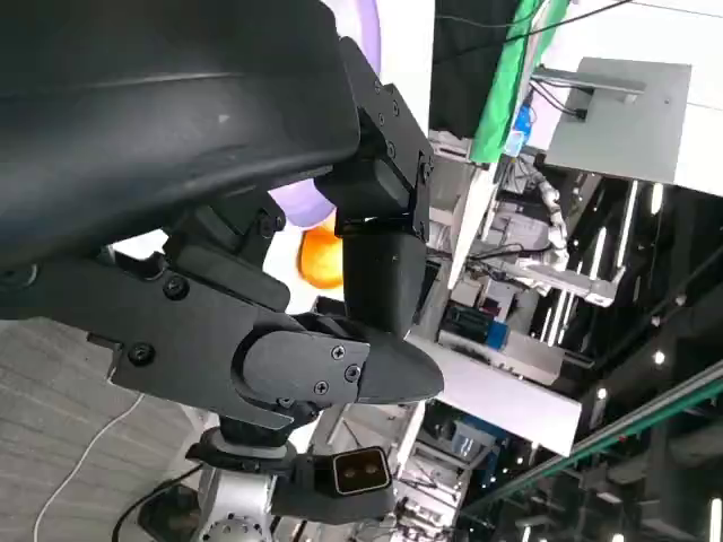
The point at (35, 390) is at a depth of 108 cm.
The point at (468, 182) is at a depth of 111 cm.
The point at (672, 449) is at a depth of 288 cm.
